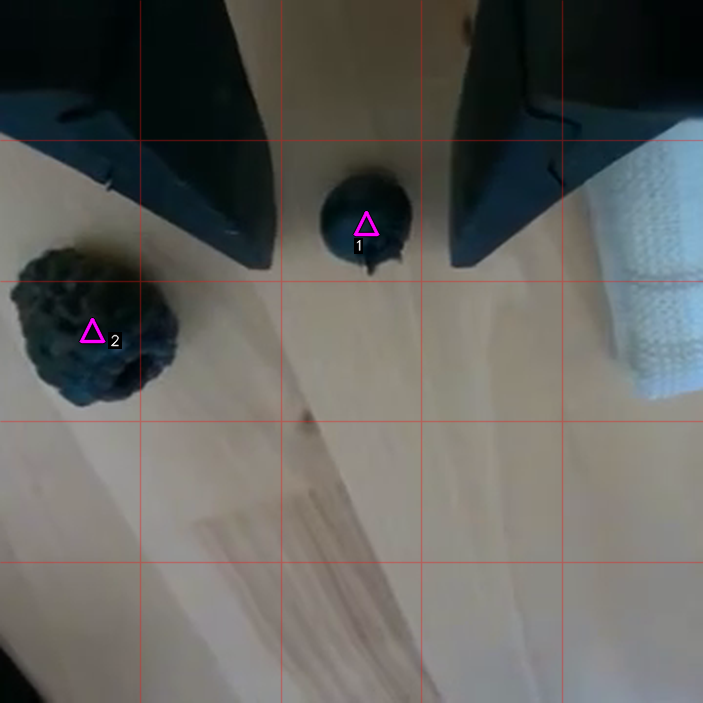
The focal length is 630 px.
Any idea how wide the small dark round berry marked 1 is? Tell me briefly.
In reality, the small dark round berry marked 1 is 1.5 centimetres wide.
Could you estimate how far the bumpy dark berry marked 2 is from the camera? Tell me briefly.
The z-distance from the camera to the bumpy dark berry marked 2 is 10.2 centimetres.
